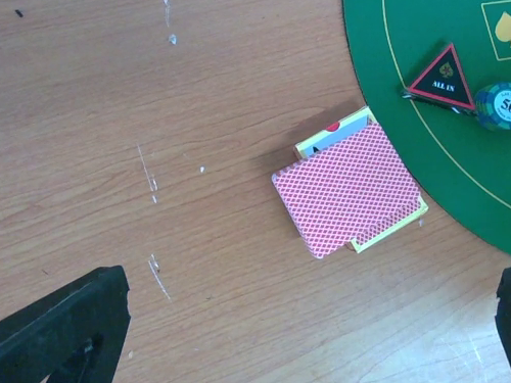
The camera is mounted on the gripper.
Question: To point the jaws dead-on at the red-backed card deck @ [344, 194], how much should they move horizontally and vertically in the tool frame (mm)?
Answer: 23 mm right, then 77 mm down

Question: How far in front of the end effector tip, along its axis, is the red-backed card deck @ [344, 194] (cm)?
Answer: Roughly 17.1 cm

